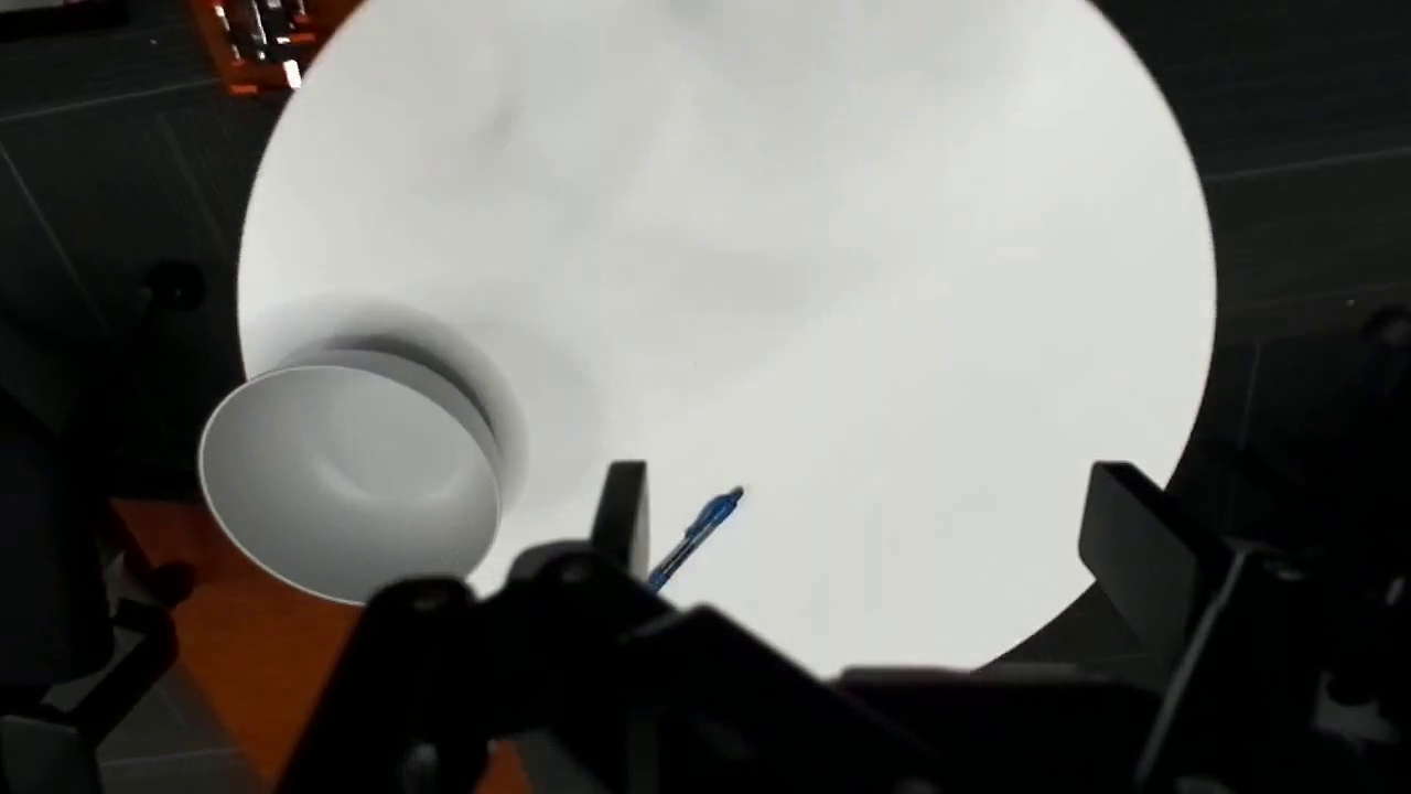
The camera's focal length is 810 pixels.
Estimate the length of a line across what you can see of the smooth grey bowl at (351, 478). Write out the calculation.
Physical size ≈ 17.3 cm
Edge pixels: (212, 512), (494, 439)
Apparent size = √((494 − 212)² + (512 − 439)²) = 291 px
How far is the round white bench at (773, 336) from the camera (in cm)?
50.1
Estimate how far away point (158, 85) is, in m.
1.238
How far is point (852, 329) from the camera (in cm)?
49.5
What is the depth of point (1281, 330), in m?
1.360
